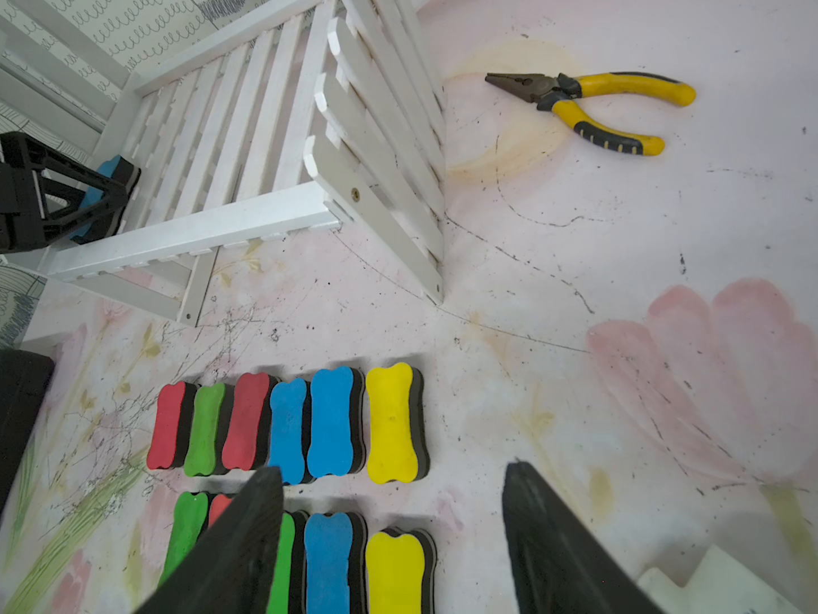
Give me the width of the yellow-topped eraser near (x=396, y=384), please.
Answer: Around 36 mm.
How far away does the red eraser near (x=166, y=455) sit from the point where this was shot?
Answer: Around 341 mm.
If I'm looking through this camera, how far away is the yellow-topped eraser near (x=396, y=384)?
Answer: Around 265 mm.
